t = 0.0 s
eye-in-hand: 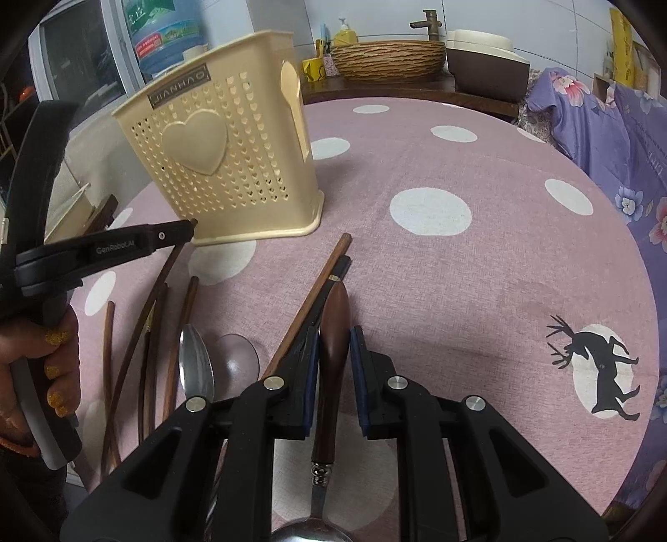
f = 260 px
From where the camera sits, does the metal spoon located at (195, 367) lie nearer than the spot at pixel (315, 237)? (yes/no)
yes
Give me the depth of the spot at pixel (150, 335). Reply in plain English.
It's about 16.1 cm away.
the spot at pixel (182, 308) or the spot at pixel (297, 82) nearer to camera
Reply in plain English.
Closer: the spot at pixel (297, 82)
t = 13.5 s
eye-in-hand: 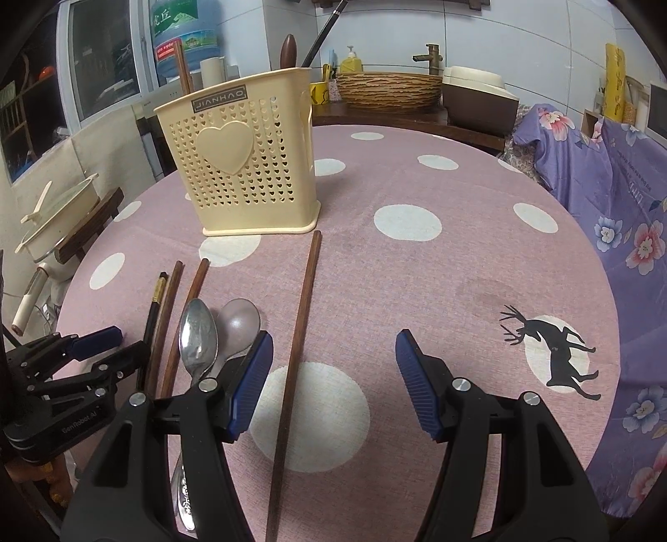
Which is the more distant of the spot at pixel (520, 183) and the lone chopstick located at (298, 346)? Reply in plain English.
the spot at pixel (520, 183)
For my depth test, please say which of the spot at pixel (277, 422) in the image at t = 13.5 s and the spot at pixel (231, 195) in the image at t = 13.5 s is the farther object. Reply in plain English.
The spot at pixel (231, 195) in the image at t = 13.5 s is the more distant one.
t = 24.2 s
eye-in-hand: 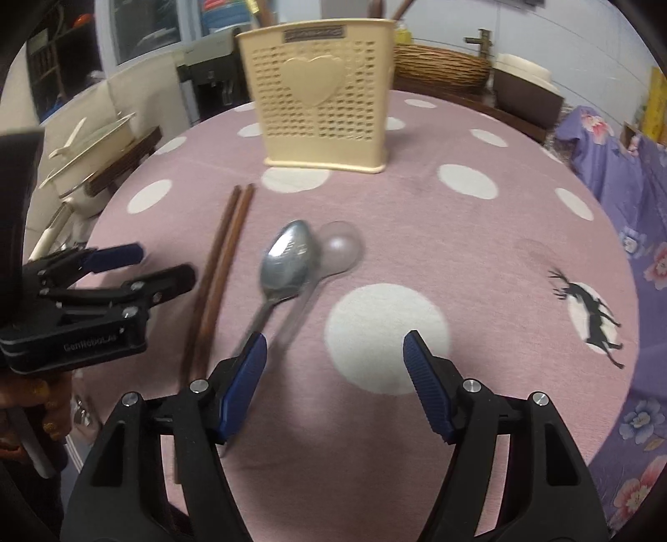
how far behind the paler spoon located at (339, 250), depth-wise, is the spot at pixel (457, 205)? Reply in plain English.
It's 3.6 cm farther away.
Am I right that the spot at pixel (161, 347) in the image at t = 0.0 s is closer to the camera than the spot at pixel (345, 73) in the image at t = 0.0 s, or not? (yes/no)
yes
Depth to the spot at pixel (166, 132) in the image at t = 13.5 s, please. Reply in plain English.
The depth is 17.6 cm.
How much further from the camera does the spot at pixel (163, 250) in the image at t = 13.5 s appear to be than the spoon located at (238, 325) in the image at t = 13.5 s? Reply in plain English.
9.2 cm.
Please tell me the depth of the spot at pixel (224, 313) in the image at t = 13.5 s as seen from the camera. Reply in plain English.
Roughly 17.2 cm.
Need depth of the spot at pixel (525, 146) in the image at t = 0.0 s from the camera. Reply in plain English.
Depth: 26.8 cm.
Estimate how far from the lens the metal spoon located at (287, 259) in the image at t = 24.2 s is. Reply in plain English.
15.4 cm or so.
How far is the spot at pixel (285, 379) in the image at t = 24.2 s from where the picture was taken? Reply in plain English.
Maybe 12.4 cm.
